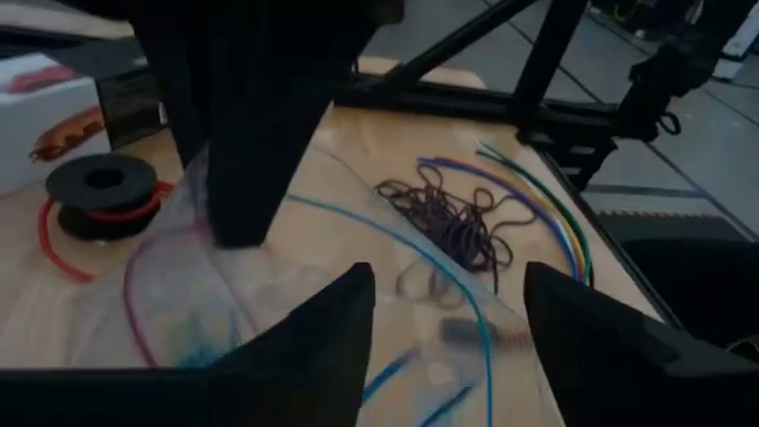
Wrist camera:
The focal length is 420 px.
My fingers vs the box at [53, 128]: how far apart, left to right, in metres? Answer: left 0.30 metres
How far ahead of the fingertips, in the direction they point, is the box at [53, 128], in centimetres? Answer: about 23 centimetres
